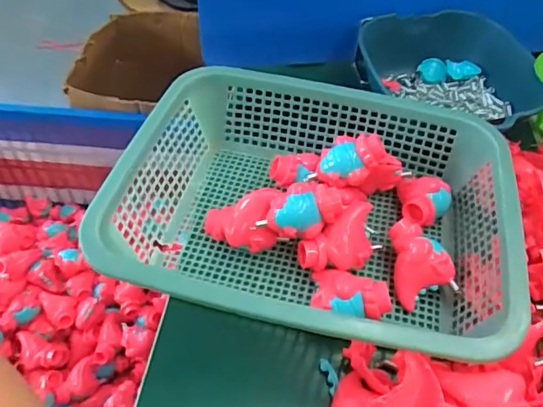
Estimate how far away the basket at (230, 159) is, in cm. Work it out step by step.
Opposite edges: (81, 219), (531, 310)
Physical size ≈ 43.5 cm
Size in the image = √((531 − 81)² + (310 − 219)²) = 459 px
Focal length ≈ 490 px
Distance = focal length × physical size / size in the image = 490 × 43.5 / 459 = 46.4 cm
